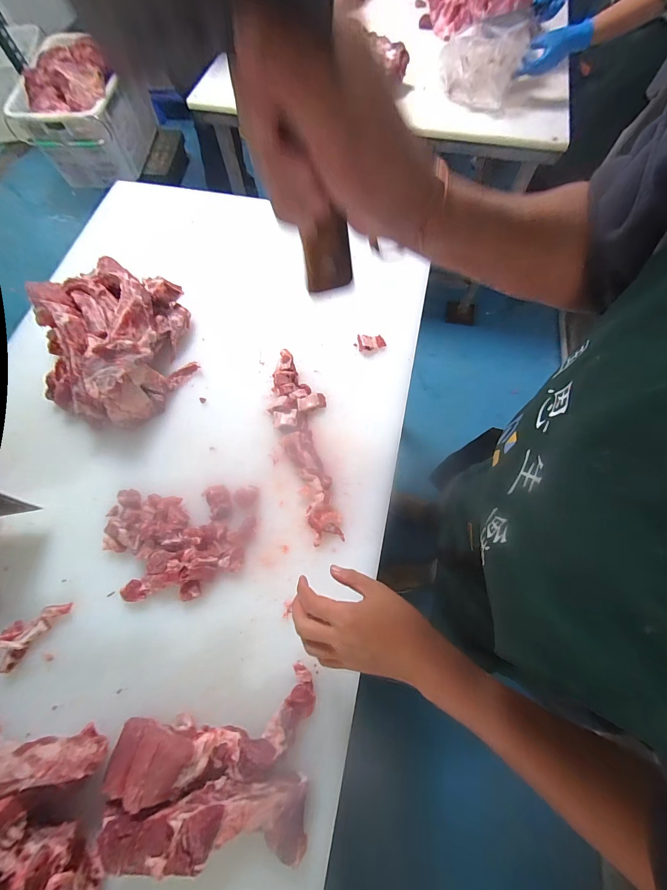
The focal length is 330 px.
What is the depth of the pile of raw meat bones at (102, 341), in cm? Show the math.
Endpoints: (34, 317), (191, 317)
Actual size ≈ 27.4 cm
Apparent size = 191 - 34 = 157 px
Distance = focal length * actual size / apparent size = 330 * 27.4 / 157 = 57.6 cm
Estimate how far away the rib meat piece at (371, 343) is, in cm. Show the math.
Endpoints: (357, 344), (386, 344)
Actual size ≈ 5.5 cm
Apparent size = 386 - 357 = 29 px
Distance = focal length * actual size / apparent size = 330 * 5.5 / 29 = 62.6 cm
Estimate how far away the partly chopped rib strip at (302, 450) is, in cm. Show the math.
Endpoints: (287, 350), (314, 544)
Actual size ≈ 33.1 cm
Apparent size = sqrt((314 - 287)^2 + (544 - 350)^2) = 196 px
Distance = focal length * actual size / apparent size = 330 * 33.1 / 196 = 55.7 cm
